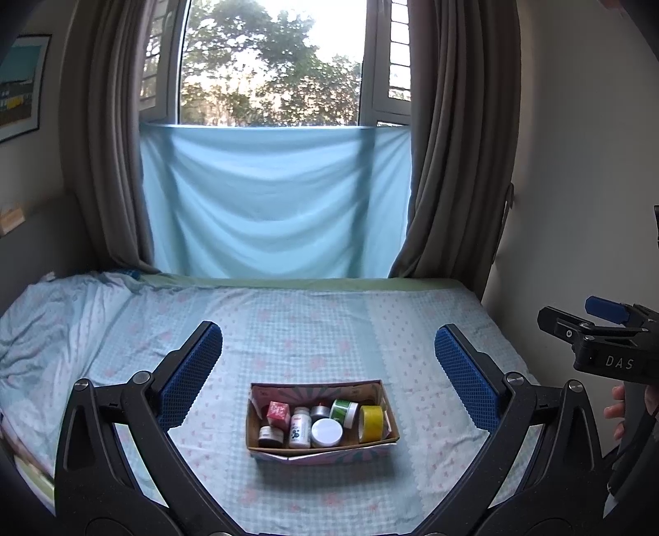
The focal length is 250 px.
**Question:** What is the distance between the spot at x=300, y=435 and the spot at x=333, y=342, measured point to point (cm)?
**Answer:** Straight line: 34.3 cm.

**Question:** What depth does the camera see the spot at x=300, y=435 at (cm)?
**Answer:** I'd estimate 45.4 cm.

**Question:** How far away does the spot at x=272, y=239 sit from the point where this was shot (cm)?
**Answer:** 119.0 cm, roughly.

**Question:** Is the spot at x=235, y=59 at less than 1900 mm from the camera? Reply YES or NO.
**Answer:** YES.

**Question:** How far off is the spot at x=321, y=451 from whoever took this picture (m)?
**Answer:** It's roughly 0.390 m from the lens.

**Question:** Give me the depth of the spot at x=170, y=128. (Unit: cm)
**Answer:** Maybe 88.7 cm.

